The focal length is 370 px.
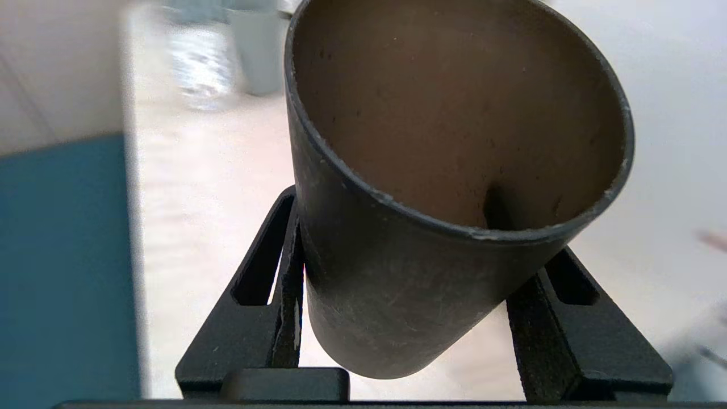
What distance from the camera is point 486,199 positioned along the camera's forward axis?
0.164m

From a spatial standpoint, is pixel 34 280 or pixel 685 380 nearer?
pixel 685 380

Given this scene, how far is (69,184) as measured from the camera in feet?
2.608

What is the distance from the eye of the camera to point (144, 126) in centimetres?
46.5

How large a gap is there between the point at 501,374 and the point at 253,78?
1.503 feet

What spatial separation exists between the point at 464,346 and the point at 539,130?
191 mm

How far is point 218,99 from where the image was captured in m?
0.483

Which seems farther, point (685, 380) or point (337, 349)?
point (685, 380)

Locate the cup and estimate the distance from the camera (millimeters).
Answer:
[431,199], 189 millimeters

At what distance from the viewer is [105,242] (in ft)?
2.245

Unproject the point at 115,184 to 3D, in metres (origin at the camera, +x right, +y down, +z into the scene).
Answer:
(-0.537, -0.058, 0.798)

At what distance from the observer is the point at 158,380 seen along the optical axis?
0.822 ft

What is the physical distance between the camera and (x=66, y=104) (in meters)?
0.903

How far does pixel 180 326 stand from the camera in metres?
0.275

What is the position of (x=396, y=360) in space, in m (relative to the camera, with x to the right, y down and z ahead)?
(0.014, 0.062, 0.153)

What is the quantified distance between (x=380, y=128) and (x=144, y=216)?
0.292 metres

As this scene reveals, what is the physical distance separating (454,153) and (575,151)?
2.31 inches

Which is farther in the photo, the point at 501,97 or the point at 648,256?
the point at 648,256
